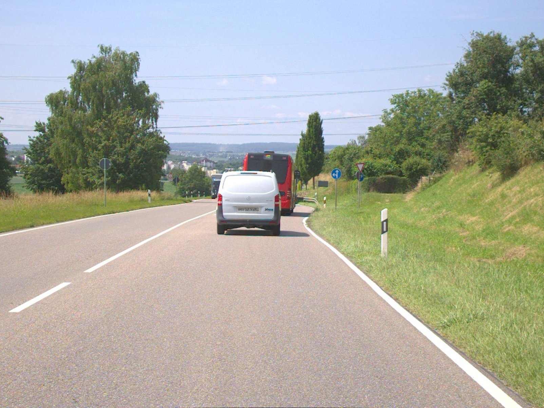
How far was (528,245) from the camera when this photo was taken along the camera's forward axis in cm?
2717

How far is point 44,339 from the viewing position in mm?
10833

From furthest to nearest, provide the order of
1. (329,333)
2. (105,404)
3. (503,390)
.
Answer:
(329,333), (503,390), (105,404)

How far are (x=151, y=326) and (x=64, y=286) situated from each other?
4546mm

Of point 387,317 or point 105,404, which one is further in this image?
point 387,317

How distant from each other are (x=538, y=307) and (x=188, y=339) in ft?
13.4

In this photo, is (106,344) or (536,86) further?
(536,86)

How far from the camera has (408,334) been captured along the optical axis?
1186cm

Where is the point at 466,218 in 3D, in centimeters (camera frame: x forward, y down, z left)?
(3749, 46, -625)

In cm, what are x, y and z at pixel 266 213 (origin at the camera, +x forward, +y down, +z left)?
(3290, 27, 17)

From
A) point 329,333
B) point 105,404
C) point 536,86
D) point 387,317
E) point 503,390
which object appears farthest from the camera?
point 536,86

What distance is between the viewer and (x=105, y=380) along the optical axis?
28.6 feet

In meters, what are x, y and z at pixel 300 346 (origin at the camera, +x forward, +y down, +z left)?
(10.68, 1.30, -0.26)

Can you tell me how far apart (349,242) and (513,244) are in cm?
400

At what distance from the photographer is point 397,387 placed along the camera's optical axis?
857 cm

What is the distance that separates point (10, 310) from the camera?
43.4 feet

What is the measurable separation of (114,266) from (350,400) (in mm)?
12341

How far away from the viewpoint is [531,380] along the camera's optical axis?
8.58 metres

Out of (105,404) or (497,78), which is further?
(497,78)

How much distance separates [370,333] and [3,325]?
3730 millimetres

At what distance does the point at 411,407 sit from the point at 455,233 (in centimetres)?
2667

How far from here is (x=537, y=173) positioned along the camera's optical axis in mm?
37850

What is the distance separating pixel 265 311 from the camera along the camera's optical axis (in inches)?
539
